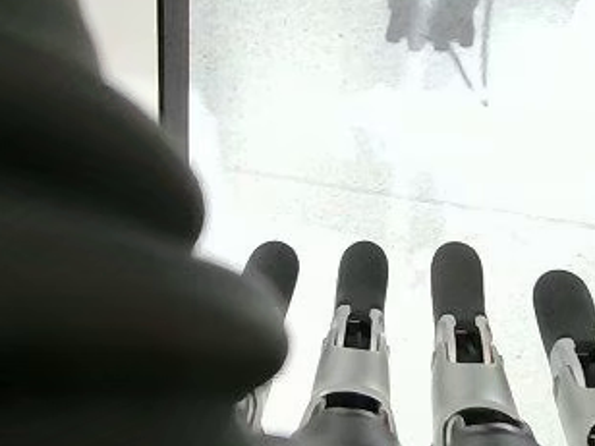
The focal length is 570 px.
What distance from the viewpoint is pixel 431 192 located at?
59.5cm

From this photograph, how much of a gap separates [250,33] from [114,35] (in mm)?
167

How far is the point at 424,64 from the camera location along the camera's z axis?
0.572m

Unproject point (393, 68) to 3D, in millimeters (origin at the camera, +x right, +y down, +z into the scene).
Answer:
(99, -157, 580)

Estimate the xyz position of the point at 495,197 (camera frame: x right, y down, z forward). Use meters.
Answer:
(0.208, -0.026, 0.580)

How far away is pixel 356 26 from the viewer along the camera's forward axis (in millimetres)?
582

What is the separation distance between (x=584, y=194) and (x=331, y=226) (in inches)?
10.40

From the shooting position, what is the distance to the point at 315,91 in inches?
23.83

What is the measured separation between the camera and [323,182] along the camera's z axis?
2.042 feet

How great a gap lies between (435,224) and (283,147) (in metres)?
0.184

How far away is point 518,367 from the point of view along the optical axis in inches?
24.16

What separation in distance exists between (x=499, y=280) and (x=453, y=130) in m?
0.169

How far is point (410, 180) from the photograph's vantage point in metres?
0.598

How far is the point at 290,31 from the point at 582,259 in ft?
1.255

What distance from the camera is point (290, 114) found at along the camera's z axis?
0.617m

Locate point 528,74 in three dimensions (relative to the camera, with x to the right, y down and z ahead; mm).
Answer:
(227, -146, 547)

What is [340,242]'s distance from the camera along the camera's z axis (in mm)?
630

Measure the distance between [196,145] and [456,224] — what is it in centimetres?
29.9
